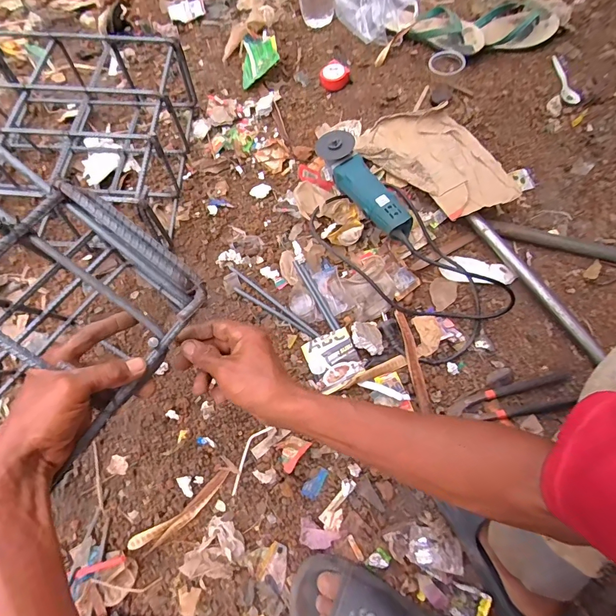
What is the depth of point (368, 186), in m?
0.714
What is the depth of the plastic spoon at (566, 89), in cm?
86.9
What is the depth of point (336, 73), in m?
0.879
